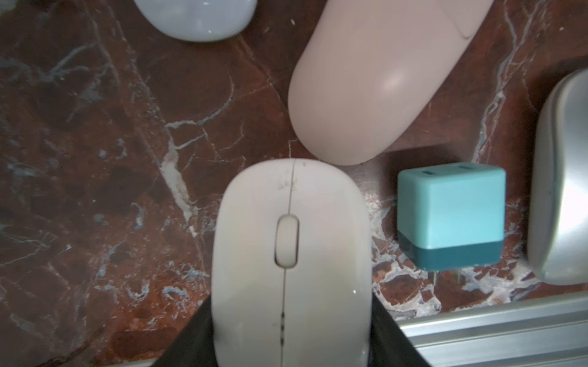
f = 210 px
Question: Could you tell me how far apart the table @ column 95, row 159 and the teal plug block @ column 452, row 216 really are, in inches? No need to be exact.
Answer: Best guess: 7 in.

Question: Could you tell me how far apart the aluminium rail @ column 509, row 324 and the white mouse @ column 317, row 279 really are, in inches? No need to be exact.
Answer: Best guess: 7 in.

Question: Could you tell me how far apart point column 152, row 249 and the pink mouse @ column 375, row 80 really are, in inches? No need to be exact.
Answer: Best guess: 6 in.

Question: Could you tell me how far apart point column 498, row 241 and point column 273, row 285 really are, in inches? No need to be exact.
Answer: Best guess: 4 in.

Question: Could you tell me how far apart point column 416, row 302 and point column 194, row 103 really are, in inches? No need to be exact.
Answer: Best guess: 7 in.

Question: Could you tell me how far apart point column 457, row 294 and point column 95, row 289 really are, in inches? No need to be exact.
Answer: Best guess: 9 in.

